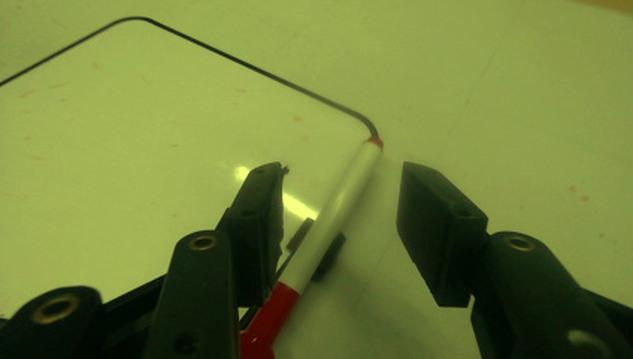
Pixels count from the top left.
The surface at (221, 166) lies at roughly 15.6 centimetres from the camera.
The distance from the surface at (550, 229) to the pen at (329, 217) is 9.7 centimetres.
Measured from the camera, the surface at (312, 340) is 11.6 centimetres away.
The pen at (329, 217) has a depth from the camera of 13.4 centimetres.
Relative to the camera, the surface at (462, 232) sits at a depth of 7.2 centimetres.
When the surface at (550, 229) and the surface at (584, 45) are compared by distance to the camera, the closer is the surface at (550, 229).
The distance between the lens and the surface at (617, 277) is 12.8 centimetres.
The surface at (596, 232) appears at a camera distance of 13.9 centimetres.
